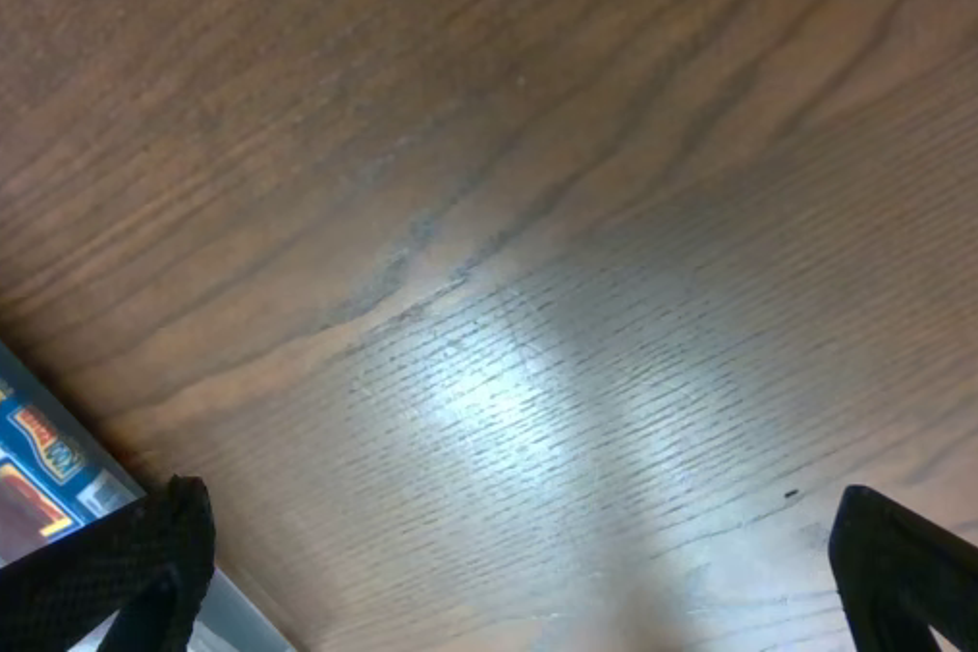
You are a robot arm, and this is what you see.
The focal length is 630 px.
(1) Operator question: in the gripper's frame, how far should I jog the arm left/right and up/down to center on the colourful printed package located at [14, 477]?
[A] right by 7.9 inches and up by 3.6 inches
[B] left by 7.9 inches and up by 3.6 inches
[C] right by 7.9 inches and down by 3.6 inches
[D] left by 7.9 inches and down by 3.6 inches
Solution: D
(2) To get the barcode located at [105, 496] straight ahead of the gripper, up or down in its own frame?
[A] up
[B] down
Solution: B
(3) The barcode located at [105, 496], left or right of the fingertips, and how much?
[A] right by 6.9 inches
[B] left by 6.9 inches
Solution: B
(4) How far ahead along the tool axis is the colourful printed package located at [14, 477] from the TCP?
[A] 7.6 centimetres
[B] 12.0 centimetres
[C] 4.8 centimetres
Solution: B
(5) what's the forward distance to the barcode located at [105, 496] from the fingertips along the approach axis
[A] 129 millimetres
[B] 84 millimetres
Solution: A
